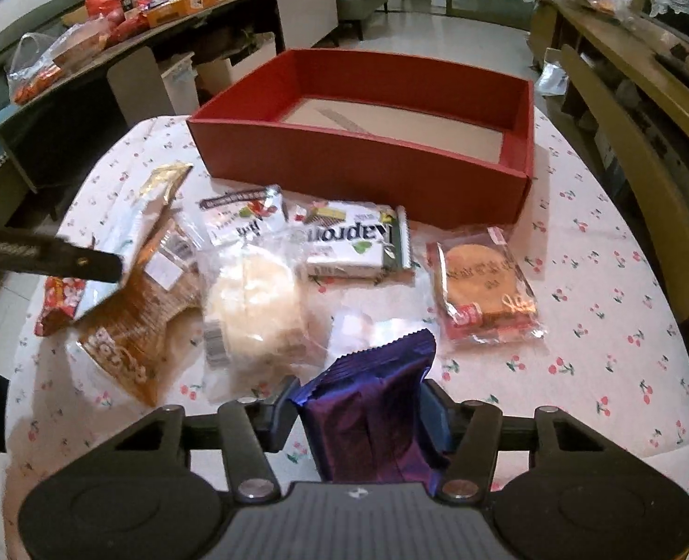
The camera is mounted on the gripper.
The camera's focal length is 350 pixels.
1. Depth to point [186, 99], please. I need it in mm.
686
2. What's the distance to point [234, 474] from the camera position in mm?
58
3. Next, the distance between point [578, 112] and point [234, 474]. I need it in mm.
931
4. What distance is there between point [186, 99] and point [448, 29] in mm?
1680
5. Of point [539, 549] and point [273, 180], which sits deeper in the scene?
point [273, 180]
